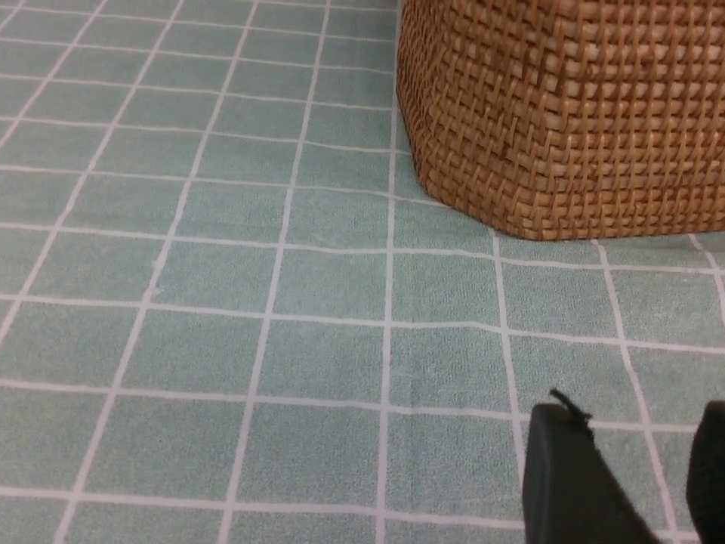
Please tell me the depth of the point at (310, 225) as seen from the camera.
(A) 30.9 cm
(B) 18.2 cm
(C) 52.5 cm
(D) 10.7 cm
(A) 30.9 cm
Determine the distance from the point at (533, 126) to the point at (310, 225).
(A) 10.6 cm
(B) 44.1 cm
(C) 21.6 cm
(A) 10.6 cm
Find the distance between the point at (557, 267) and the camera.
(A) 15.8 cm
(B) 30.0 cm
(B) 30.0 cm
